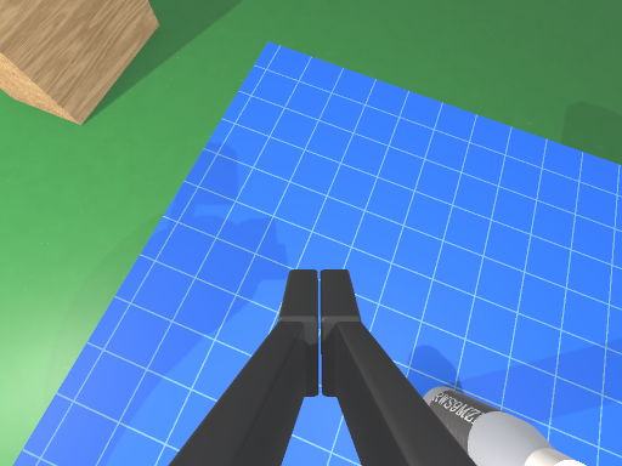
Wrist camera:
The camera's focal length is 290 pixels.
The direct distance between point (614, 37) and the bottle seen at (492, 432) works out to 2127 millimeters.
The distance from the camera to the bottle seen at (492, 432) is 165 millimeters.
Seen from the camera, point (508, 217) lies at a depth of 302 millimeters.
For point (614, 37) versus point (317, 162), the deeper object is point (614, 37).
Looking through the camera, point (63, 166) is about 1058 millimeters away.
From the lens, point (496, 111) is about 1225 millimeters away.
The depth of point (373, 320) is 265 millimeters.
Point (235, 170) lies at roughly 304 millimeters from the camera.
